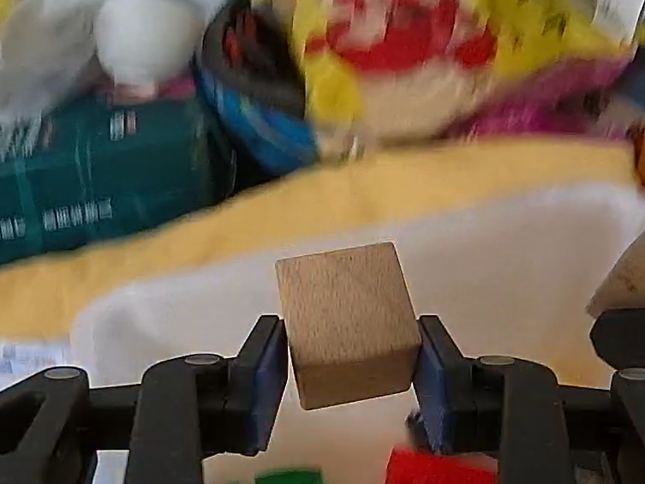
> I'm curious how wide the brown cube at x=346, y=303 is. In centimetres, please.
3
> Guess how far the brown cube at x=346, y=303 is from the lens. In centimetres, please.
13
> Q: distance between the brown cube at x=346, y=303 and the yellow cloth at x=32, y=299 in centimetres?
33
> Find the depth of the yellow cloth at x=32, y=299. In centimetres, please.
38
